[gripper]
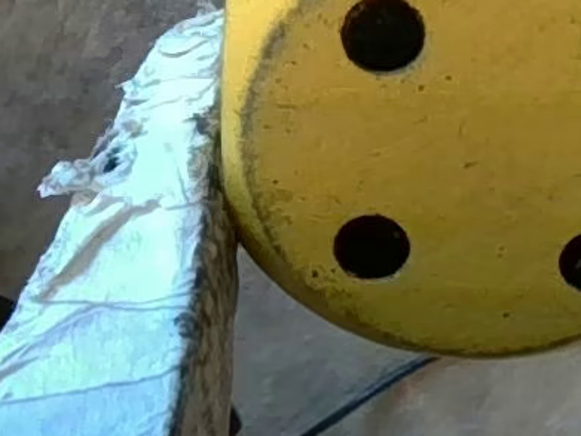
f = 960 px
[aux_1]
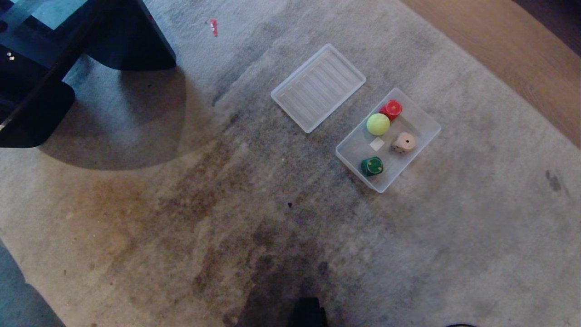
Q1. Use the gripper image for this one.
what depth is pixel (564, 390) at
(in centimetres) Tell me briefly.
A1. 59.0 cm or so.

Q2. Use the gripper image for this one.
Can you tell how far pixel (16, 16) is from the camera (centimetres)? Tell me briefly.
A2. It's roughly 55.6 cm from the lens.

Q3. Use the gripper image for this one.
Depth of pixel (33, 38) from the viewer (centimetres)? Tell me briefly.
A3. 55.9 cm.

